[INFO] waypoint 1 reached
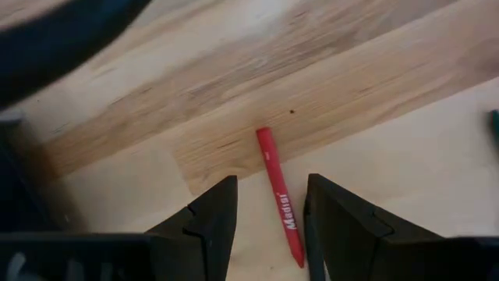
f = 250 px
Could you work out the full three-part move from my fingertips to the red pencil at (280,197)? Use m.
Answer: Move the gripper 0.006 m to the right, 0.024 m down and 0.029 m forward.
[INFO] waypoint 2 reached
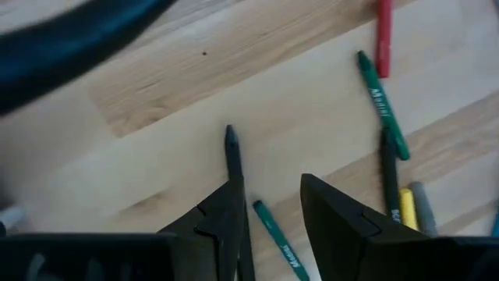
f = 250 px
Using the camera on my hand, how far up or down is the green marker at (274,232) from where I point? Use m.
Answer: Roughly 0.070 m down.
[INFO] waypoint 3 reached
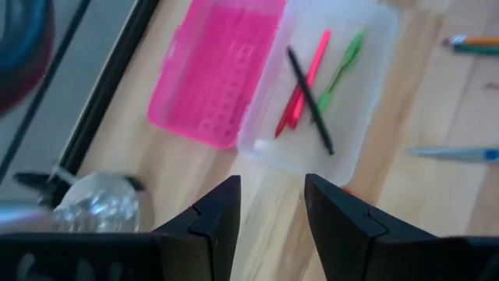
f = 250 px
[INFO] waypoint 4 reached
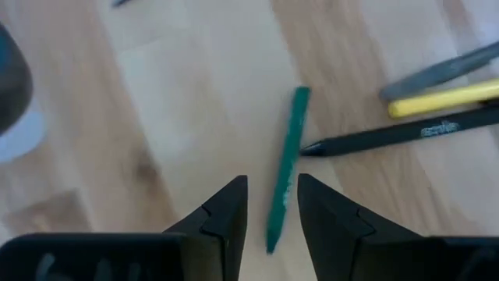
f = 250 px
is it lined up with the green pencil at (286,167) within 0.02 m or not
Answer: yes
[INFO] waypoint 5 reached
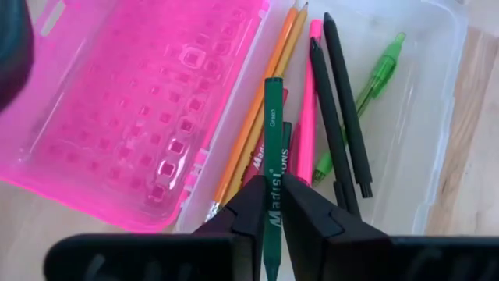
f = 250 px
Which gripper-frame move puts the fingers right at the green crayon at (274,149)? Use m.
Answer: The green crayon at (274,149) is 0.001 m to the left, 0.018 m up and 0.001 m back.
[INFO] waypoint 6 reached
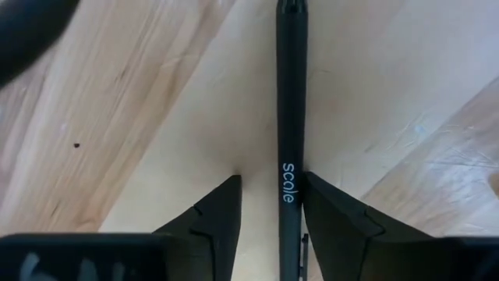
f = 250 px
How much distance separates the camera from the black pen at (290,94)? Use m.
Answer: Depth: 0.078 m.
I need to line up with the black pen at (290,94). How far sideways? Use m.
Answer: That's 0.002 m to the right.
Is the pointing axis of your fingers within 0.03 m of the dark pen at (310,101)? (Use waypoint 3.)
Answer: no
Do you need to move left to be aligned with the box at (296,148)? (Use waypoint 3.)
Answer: no
